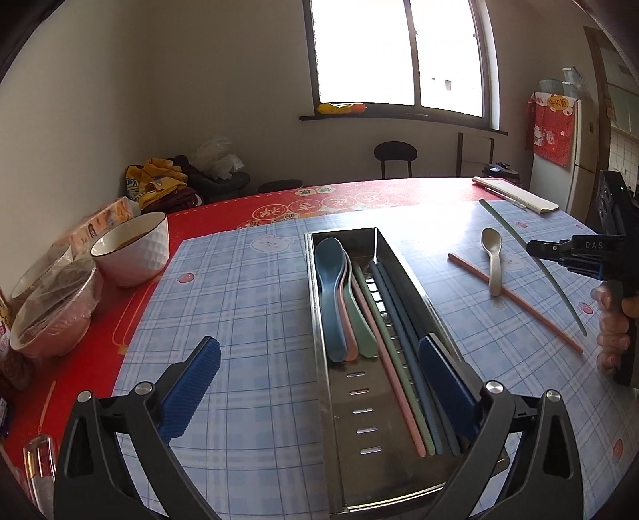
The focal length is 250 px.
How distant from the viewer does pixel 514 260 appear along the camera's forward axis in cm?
27.7

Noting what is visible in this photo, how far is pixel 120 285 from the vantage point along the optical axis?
11.34 inches

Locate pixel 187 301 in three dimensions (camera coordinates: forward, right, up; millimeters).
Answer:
(267, -158, -42)

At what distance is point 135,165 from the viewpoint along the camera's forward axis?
72.9 cm

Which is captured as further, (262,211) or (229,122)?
(229,122)

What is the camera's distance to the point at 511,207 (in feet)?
1.479

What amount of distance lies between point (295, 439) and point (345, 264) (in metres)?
0.178

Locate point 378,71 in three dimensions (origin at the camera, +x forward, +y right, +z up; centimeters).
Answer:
(111.6, 36.7, 118.1)

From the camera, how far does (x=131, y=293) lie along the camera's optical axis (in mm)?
288

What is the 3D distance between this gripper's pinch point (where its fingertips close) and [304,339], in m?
0.088

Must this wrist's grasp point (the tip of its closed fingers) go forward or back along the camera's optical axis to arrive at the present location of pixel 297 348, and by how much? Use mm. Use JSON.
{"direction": "forward", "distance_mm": 74}

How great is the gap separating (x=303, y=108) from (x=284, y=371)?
127.0 cm

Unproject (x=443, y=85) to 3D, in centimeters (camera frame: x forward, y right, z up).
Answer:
(118.9, 86.8, 124.2)

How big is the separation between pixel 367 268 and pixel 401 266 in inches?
2.62

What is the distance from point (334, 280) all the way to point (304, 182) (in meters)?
1.144

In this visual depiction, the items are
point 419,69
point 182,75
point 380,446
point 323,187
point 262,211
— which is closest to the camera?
point 380,446

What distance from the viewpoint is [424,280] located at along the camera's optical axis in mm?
265

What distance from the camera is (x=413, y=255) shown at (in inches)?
12.26

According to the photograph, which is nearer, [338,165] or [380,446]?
[380,446]

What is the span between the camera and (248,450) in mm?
128

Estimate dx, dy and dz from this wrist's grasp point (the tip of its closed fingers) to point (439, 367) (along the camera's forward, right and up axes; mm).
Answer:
(-47, 49, -6)

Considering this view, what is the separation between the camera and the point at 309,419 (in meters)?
0.148

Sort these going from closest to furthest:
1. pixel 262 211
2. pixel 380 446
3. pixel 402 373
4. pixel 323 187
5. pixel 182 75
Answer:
pixel 380 446, pixel 402 373, pixel 262 211, pixel 323 187, pixel 182 75

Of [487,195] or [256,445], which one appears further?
[487,195]

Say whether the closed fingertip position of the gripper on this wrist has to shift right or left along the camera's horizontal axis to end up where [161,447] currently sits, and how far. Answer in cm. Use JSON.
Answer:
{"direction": "left", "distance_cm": 3.9}

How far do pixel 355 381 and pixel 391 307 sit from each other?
8.7 centimetres

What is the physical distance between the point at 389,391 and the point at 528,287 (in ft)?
0.774
